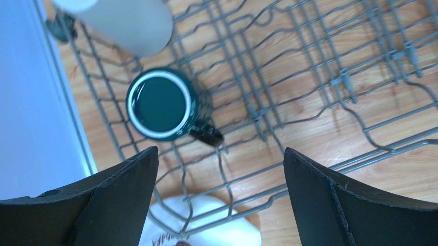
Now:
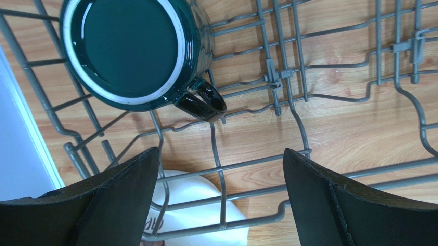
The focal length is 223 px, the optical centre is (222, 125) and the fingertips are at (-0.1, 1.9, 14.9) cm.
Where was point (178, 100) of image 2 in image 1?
[189, 131]
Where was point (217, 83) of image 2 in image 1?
[218, 126]
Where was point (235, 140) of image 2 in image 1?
[238, 167]
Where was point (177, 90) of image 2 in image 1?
[187, 125]
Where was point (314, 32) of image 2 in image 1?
[276, 82]
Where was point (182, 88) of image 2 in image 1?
[191, 123]
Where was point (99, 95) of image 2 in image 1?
[145, 134]
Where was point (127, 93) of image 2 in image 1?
[160, 131]
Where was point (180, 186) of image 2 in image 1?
[200, 204]
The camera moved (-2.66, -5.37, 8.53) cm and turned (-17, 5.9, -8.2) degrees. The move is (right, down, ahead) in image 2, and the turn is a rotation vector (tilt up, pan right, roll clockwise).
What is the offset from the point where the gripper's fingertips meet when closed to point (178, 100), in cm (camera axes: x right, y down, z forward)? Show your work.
Same point in image 1: (189, 131)
Lens distortion: small
Without the rotation = (189, 131) rotated by (17, -5.9, 8.2) degrees = (168, 56)
Shift in y = 56 − 100 = -44 px
Pixels from centre = 56 − 125 = -69 px
Depth = (focal length × move down − pixels from centre × move ahead) ÷ shift = (223 × (-5.37) − (-69) × 8.53) ÷ (-44) = (-1197.51 − (-588.57)) ÷ (-44) = -608.94 ÷ (-44) = 13.8 cm
Right of the camera = (x − centre x) × depth ÷ focal length = (178 − 222) × 13.8 ÷ 223 = -2.7 cm
Down from the camera = (y − centre y) × depth ÷ focal length = (100 − 125) × 13.8 ÷ 223 = -1.5 cm
From the fingertips = (right, down, depth) − fingertips = (-2.7, -1.5, 13.8) − (-0.1, 1.9, 14.9) = (-2.6, -3.4, -1.1) cm
Between the fingers? no
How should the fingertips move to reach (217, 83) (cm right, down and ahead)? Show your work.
Same point in image 1: (218, 126)
Lens distortion: small
Without the rotation = (218, 126) rotated by (17, -5.9, 8.2) degrees = (199, 56)
Shift in y = 56 − 83 = -27 px
Pixels from centre = 56 − 125 = -69 px
Depth = (focal length × move down − pixels from centre × move ahead) ÷ shift = (223 × (-5.37) − (-69) × 8.53) ÷ (-27) = (-1197.51 − (-588.57)) ÷ (-27) = -608.94 ÷ (-27) = 22.6 cm
Right of the camera = (x − centre x) × depth ÷ focal length = (217 − 222) × 22.6 ÷ 223 = -0.5 cm
Down from the camera = (y − centre y) × depth ÷ focal length = (83 − 125) × 22.6 ÷ 223 = -4.3 cm
From the fingertips = (right, down, depth) − fingertips = (-0.5, -4.3, 22.6) − (-0.1, 1.9, 14.9) = (-0.4, -6.2, 7.7) cm
Between the fingers? no
